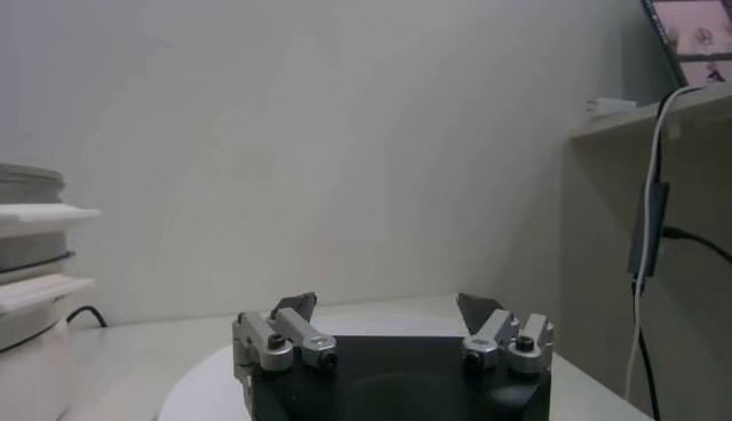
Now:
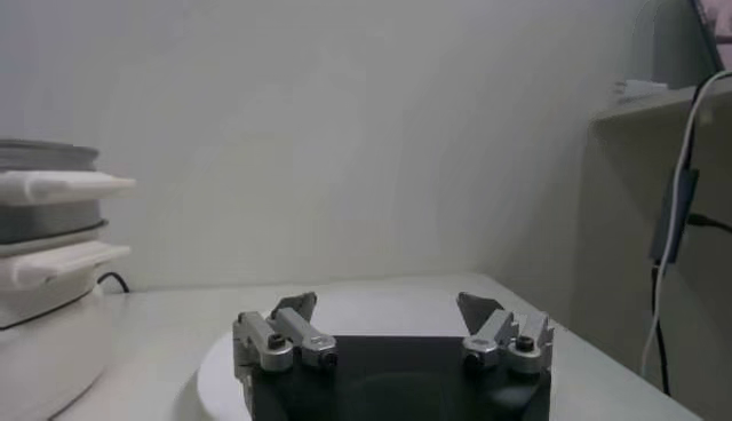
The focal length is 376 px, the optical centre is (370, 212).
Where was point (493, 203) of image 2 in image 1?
[474, 222]
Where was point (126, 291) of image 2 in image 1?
[103, 325]
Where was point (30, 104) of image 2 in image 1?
[6, 139]
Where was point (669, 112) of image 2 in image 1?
[638, 128]
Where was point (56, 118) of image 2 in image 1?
[33, 151]
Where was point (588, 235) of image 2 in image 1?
[571, 251]
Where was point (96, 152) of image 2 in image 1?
[61, 183]
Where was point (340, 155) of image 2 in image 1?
[319, 179]
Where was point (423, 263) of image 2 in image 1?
[407, 285]
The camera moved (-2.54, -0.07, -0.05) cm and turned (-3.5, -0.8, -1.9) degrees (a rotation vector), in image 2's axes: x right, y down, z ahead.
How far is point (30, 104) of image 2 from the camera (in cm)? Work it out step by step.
In image 1: (6, 139)
Lens distortion: small
With the camera's turn undone = (6, 139) rotated by (3.5, 0.8, 1.9) degrees = (14, 104)
Parallax in x = 14 - 30 = -16 px
Pixels from centre = 14 - 370 = -356 px
Depth = (focal length · move right - pixels from centre · move ahead) / parallax = (376 · (-2.54) - (-356) · (-0.05)) / (-16) = (-955.04 - 17.8) / (-16) = -972.84 / (-16) = 60.8 cm
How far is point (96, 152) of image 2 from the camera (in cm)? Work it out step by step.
In image 1: (61, 183)
Lens distortion: small
With the camera's turn undone = (61, 183) rotated by (3.5, 0.8, 1.9) degrees = (69, 150)
Parallax in x = 69 - 96 = -27 px
Pixels from centre = 69 - 370 = -301 px
Depth = (focal length · move right - pixels from centre · move ahead) / parallax = (376 · (-2.54) - (-301) · (-0.05)) / (-27) = (-955.04 - 15.05) / (-27) = -970.09 / (-27) = 35.9 cm
